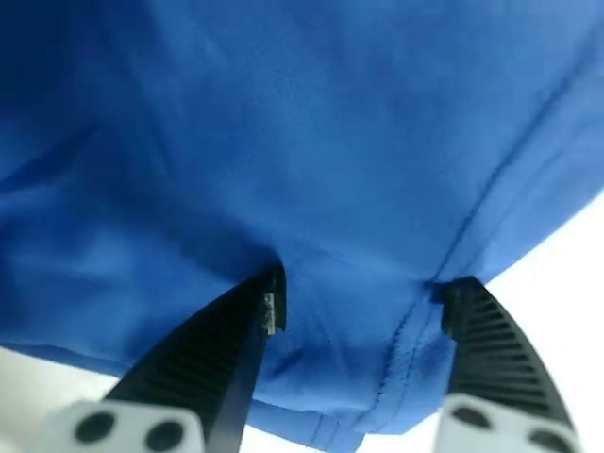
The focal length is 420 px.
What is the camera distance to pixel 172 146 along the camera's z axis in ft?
0.351

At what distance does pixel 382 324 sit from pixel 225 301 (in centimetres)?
5.0

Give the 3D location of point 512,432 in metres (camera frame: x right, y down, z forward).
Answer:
(0.034, 0.035, 0.072)

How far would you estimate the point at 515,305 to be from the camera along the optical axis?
4.86 inches

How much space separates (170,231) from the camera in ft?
0.397

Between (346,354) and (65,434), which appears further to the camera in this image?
(346,354)

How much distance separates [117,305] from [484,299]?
0.108 meters

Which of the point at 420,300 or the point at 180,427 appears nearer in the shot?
the point at 180,427

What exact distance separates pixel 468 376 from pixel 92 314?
0.362 ft

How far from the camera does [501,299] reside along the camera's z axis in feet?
0.403

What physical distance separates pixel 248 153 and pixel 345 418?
10.4 cm

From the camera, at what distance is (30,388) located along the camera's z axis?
0.576 ft

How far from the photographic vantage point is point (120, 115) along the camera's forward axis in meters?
0.104

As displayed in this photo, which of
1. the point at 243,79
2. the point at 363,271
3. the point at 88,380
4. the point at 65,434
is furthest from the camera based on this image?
the point at 88,380

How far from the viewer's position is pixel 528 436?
7.1 cm

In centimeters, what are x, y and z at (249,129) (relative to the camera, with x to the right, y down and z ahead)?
(-1.5, -2.3, 10.3)

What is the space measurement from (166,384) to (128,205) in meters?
0.054

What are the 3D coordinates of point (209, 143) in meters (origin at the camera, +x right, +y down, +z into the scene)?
(-0.026, -0.021, 0.106)

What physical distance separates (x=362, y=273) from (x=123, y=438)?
73 millimetres

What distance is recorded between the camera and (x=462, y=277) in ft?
0.388

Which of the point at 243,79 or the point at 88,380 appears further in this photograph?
the point at 88,380

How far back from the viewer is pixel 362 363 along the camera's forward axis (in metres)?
0.140

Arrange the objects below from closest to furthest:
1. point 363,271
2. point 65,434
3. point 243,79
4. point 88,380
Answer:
point 65,434 → point 243,79 → point 363,271 → point 88,380
